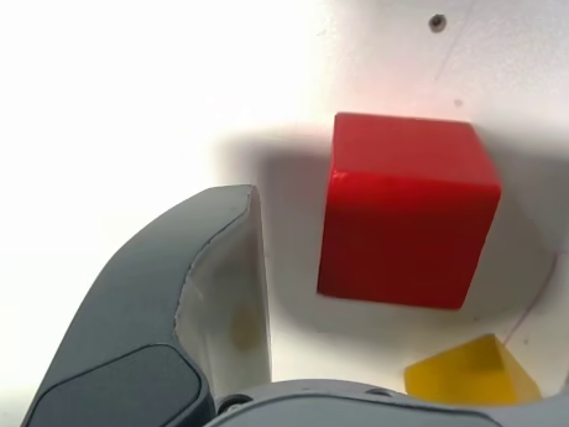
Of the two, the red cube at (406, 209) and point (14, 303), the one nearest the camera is the red cube at (406, 209).
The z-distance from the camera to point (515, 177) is 153 mm.
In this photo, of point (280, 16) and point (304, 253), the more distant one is point (304, 253).
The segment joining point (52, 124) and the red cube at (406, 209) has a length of 122 mm.
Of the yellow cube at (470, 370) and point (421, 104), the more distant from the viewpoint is the yellow cube at (470, 370).
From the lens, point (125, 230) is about 182 mm away.
